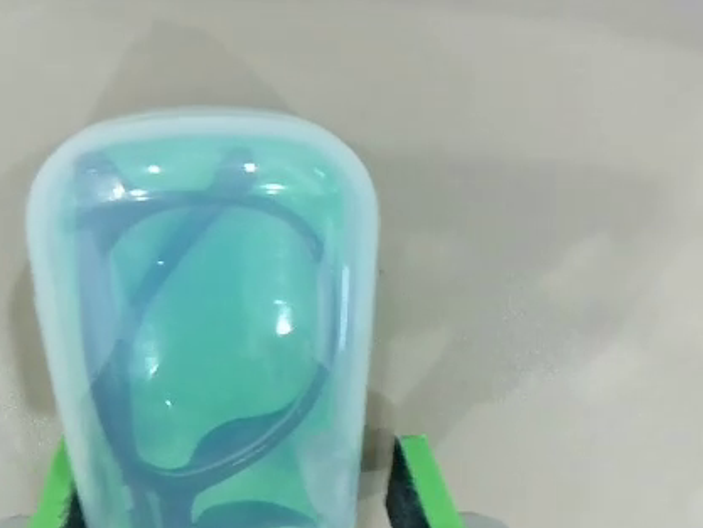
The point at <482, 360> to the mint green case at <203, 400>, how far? Just about 7.6 centimetres.
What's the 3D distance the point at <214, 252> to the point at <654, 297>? That's roughly 12.6 centimetres.
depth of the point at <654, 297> Estimated at 16.4 centimetres.
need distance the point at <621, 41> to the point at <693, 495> Straight line: 17.8 centimetres.
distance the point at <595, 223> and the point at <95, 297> Around 12.0 centimetres.
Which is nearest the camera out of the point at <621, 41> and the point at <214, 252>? That's the point at <214, 252>.
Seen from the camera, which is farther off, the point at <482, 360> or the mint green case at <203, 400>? The point at <482, 360> lies farther out.
